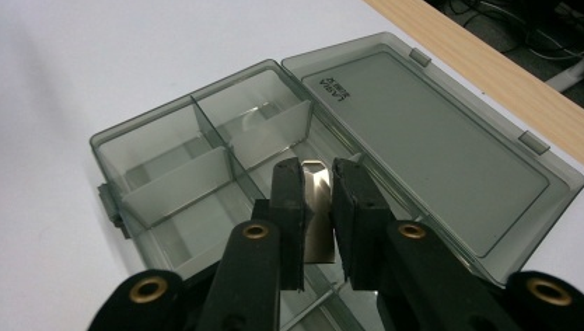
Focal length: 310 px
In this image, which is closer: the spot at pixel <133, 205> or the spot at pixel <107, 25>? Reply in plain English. The spot at pixel <133, 205> is nearer.
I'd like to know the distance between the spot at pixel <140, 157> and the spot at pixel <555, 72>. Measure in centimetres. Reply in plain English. Looks like 177.6 cm.
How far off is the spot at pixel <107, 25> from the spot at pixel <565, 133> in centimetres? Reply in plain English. Just about 43.4 cm.
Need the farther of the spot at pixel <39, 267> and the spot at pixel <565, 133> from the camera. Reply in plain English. I'd go with the spot at pixel <565, 133>.
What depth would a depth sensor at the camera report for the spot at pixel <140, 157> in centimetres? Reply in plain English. Depth: 20.7 cm.
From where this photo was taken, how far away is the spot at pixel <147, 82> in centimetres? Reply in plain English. Roughly 25.4 cm from the viewpoint.
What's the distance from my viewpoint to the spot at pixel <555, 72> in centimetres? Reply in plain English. About 136.1 cm from the camera.
